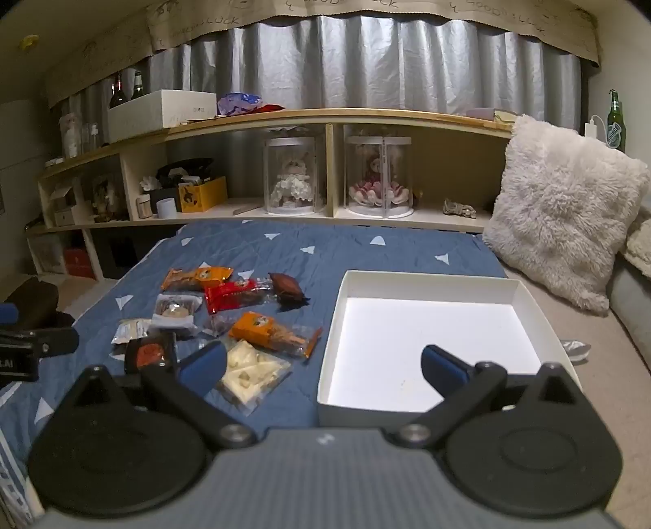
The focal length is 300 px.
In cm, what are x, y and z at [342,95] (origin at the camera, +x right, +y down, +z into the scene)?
(6.0, -61.4, 89.1)

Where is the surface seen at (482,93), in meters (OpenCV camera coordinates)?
(0.542, -0.629, 0.797)

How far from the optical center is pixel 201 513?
0.117ft

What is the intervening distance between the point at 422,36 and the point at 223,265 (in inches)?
37.39

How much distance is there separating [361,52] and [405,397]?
100.1 centimetres

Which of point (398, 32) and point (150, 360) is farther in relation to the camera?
point (398, 32)

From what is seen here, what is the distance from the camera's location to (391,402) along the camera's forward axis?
32.9 cm

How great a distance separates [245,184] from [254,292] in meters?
0.691

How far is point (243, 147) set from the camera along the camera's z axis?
3.301 feet

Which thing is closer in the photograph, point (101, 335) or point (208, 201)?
point (101, 335)

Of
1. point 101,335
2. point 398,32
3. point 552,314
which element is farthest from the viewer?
point 398,32

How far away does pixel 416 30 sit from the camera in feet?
2.393

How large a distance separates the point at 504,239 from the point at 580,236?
7.19 inches

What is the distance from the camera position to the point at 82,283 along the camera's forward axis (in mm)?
1031

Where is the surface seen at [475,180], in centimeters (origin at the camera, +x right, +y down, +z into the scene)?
(50.6, -32.5, 89.0)

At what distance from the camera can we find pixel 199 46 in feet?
2.805

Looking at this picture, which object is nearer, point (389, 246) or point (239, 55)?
point (389, 246)

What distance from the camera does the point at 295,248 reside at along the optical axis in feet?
2.135

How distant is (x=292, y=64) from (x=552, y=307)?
1.057 metres

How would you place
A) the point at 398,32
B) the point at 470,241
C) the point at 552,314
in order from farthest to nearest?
1. the point at 398,32
2. the point at 470,241
3. the point at 552,314

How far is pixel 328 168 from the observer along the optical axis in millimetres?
724

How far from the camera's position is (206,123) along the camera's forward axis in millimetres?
698

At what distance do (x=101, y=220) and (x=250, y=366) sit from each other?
1.024m
